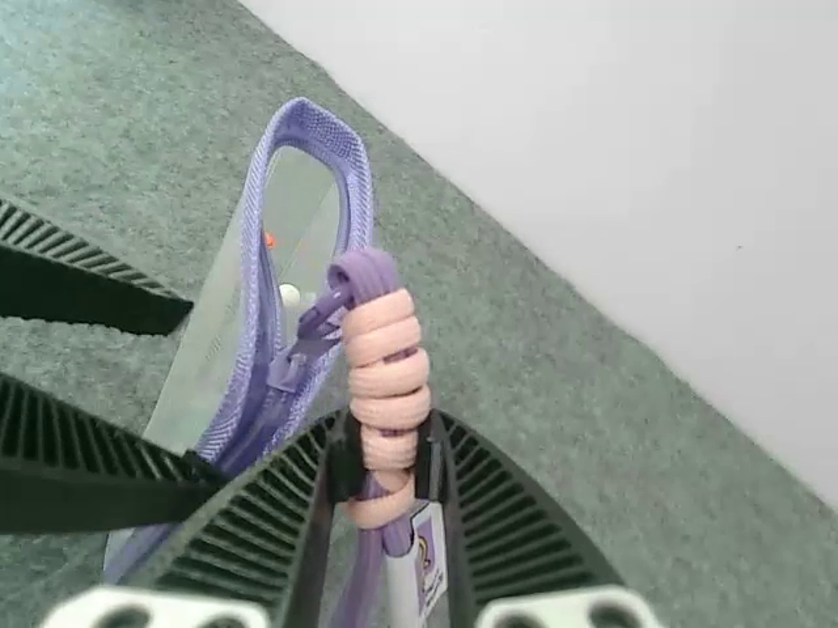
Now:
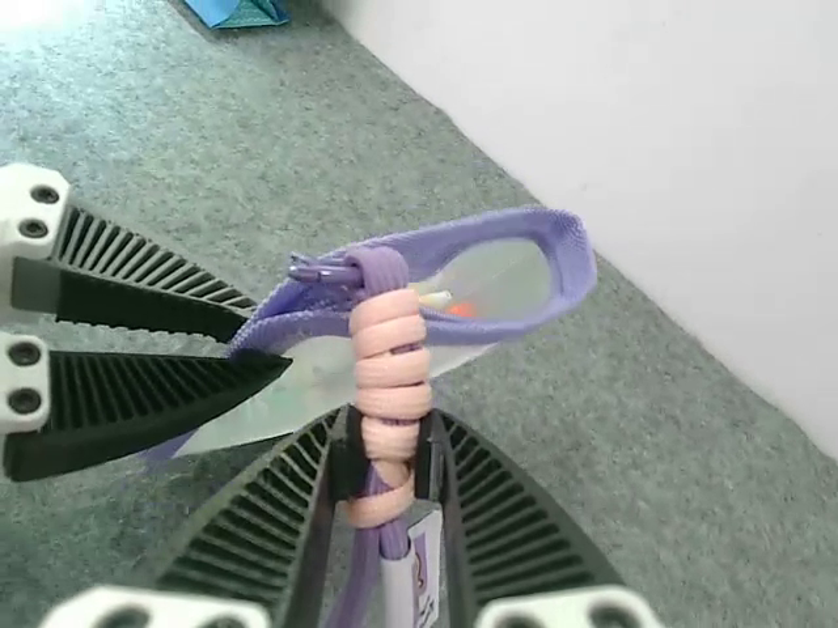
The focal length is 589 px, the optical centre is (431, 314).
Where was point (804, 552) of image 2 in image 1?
[661, 465]
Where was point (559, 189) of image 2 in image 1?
[439, 144]
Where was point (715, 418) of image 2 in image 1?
[585, 353]
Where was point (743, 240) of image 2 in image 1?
[604, 189]
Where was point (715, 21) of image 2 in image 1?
out of view
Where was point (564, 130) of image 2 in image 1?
[440, 85]
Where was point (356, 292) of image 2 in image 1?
moved
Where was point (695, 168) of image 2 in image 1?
[561, 122]
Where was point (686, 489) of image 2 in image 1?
[560, 419]
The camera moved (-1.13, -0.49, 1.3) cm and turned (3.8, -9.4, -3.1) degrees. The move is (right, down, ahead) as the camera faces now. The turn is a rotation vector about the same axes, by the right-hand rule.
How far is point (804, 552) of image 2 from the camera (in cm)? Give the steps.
Match in image 1: (661, 465)
Lens distortion: small
Corrected for the turn = (661, 465) rotated by (-3.8, 9.4, 3.1) degrees = (777, 539)
Disparity in x = 777 − 804 = -27 px
Pixels from centre = 777 − 431 = 346 px
Depth = (focal length × move right − pixels from centre × move ahead) ÷ disparity = (589 × (-1.13) − 346 × 1.3) ÷ (-27) = (-665.57 − 449.8) ÷ (-27) = -1115.37 ÷ (-27) = 41.3 cm
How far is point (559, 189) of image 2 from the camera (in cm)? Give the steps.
Match in image 1: (439, 144)
Lens distortion: small
Corrected for the turn = (439, 144) rotated by (-3.8, 9.4, 3.1) degrees = (544, 186)
Disparity in x = 544 − 559 = -15 px
Pixels from centre = 544 − 431 = 113 px
Depth = (focal length × move right − pixels from centre × move ahead) ÷ disparity = (589 × (-1.13) − 113 × 1.3) ÷ (-15) = (-665.57 − 146.9) ÷ (-15) = -812.47 ÷ (-15) = 54.2 cm
